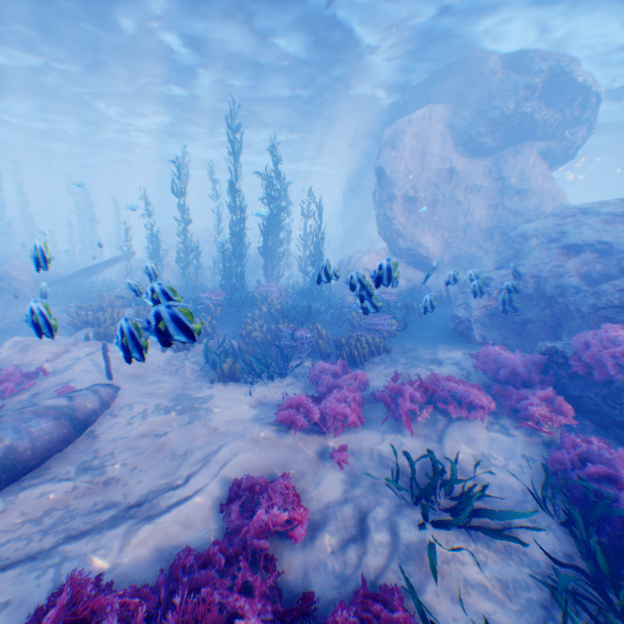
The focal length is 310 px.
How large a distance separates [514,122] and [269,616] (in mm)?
19088

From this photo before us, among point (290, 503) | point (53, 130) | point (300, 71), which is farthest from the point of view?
point (53, 130)

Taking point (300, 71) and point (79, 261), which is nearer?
point (300, 71)

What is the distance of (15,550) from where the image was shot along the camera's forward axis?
3.56 m

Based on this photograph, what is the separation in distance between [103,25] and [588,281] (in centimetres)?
2157

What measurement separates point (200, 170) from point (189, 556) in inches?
1913

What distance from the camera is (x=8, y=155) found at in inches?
1567

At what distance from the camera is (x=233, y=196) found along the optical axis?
1235cm

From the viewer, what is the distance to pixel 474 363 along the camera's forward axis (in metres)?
8.01

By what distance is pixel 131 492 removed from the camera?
4.66 meters

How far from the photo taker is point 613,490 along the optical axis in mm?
4199

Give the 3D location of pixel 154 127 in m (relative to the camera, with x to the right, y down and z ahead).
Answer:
(-13.66, -16.03, 27.06)

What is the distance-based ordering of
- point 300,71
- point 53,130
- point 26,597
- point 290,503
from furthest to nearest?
1. point 53,130
2. point 300,71
3. point 290,503
4. point 26,597

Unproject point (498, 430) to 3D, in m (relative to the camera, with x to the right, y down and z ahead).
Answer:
(3.53, 2.24, 5.89)

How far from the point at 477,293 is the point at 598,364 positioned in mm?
2783

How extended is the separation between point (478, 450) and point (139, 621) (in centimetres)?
528

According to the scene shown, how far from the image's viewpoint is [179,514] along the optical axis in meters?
4.33

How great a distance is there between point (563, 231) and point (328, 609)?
1268 centimetres

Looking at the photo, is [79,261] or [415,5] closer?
[415,5]

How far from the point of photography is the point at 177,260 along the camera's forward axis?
45.0 feet

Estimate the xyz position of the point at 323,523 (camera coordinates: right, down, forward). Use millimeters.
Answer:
(155, 2910, 4301)

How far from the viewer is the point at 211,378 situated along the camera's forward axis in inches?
330
